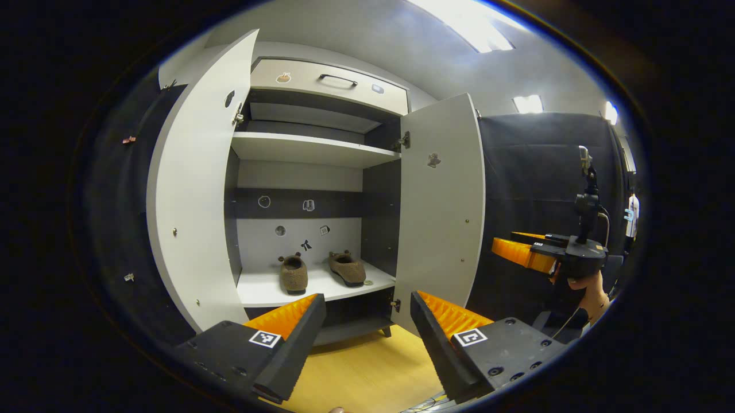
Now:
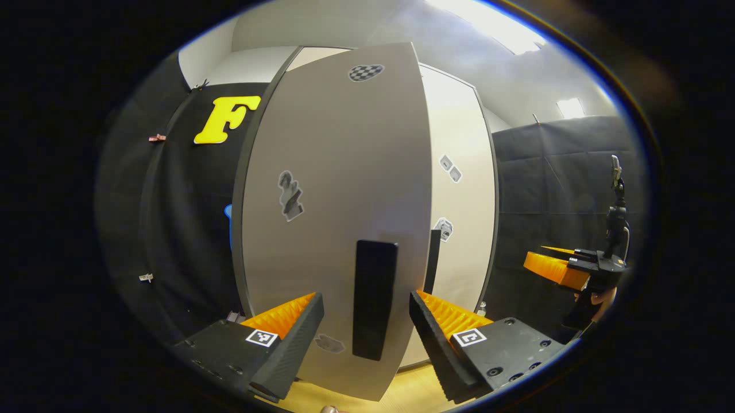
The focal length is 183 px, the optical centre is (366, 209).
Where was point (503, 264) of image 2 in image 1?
hidden
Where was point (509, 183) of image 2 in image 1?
hidden
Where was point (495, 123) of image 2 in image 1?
hidden
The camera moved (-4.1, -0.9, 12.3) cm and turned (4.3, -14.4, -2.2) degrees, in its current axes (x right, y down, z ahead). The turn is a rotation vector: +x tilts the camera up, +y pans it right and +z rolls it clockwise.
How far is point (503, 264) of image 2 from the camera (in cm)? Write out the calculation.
In image 1: hidden, so can't triangulate
Depth by eye ≈ 90.7 cm
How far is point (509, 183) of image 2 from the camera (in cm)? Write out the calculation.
In image 1: hidden, so can't triangulate
Depth by eye ≈ 96.6 cm
